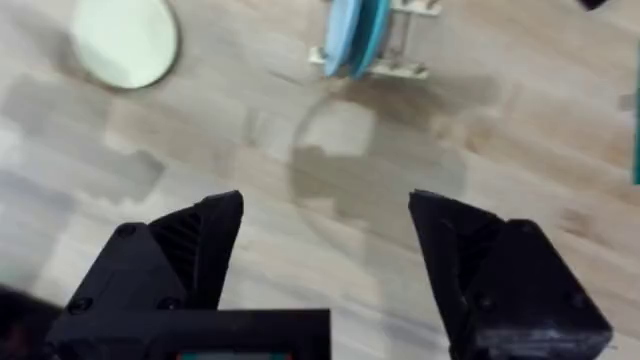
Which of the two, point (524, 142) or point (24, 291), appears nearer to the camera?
point (524, 142)

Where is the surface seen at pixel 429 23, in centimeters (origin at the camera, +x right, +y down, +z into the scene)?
(11.4, -16.5, 39.7)

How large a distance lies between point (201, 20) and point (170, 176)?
0.598 ft

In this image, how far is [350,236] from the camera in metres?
0.44

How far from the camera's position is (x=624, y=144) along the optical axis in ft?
1.34

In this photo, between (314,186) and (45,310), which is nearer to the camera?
(314,186)

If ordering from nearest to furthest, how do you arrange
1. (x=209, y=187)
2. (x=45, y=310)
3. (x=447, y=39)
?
1. (x=447, y=39)
2. (x=209, y=187)
3. (x=45, y=310)

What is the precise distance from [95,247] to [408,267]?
0.39 m

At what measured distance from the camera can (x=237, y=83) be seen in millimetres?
414

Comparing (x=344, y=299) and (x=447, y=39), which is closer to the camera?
(x=447, y=39)

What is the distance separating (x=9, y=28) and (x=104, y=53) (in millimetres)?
113

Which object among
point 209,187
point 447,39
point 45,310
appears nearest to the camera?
point 447,39

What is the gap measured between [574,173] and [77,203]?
58.9 centimetres

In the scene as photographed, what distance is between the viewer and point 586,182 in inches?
16.42

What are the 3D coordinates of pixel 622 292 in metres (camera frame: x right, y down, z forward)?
(0.356, 0.141, 0.436)

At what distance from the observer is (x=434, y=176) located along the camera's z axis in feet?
1.39

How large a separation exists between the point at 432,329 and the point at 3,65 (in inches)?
23.50

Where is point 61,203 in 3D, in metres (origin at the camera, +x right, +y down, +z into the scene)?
(-0.323, 0.035, 0.448)

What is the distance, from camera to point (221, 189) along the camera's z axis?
436 mm

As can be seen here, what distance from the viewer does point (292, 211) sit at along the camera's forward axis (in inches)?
17.20

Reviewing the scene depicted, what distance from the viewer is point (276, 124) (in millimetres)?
421

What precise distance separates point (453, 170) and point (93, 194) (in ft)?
1.41

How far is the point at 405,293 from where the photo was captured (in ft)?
1.47
